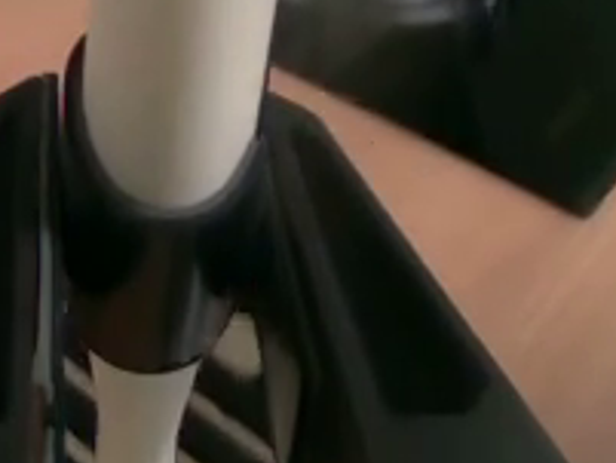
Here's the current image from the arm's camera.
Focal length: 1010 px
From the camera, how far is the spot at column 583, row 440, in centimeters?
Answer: Looks like 48 cm.
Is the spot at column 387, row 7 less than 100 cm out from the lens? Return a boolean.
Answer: True
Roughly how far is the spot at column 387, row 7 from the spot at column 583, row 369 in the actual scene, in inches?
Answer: I'd say 11 in.
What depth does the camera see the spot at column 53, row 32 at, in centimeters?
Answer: 69 cm.
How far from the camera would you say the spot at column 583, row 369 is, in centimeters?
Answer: That's 51 cm.
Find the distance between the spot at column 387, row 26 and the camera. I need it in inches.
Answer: About 27 in from the camera.
